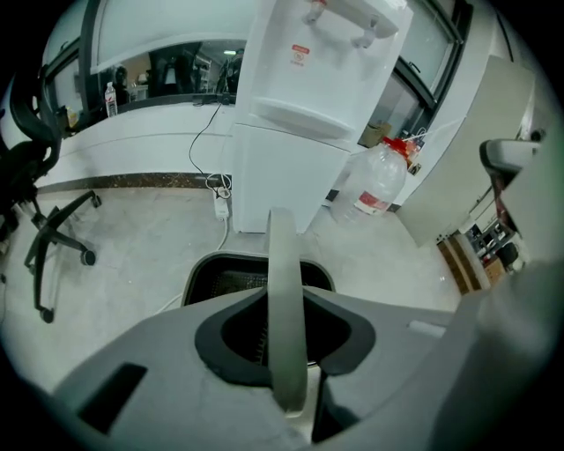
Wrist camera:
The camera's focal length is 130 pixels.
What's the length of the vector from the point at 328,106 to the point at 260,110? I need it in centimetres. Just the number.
15.7

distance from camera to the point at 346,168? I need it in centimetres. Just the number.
65.2

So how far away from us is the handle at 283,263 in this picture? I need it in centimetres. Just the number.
10.9

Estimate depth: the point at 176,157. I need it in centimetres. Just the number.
48.6

